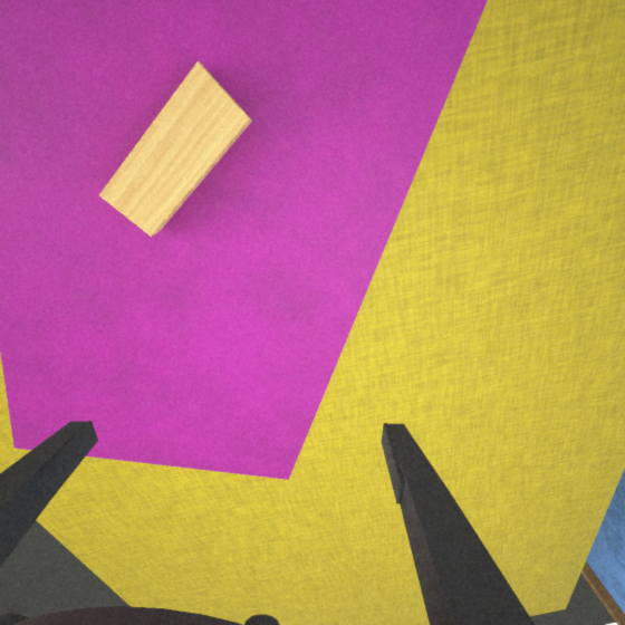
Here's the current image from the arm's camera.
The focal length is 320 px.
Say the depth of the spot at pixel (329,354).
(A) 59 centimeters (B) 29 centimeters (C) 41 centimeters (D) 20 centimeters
(B)
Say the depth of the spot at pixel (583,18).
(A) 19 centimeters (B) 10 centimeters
(A)
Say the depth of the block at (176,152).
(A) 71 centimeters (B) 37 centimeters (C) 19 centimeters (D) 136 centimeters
(C)
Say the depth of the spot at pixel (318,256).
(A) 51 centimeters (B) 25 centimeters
(B)
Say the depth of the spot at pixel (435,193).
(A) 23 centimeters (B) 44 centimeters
(A)
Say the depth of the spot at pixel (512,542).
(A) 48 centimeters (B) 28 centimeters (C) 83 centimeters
(A)
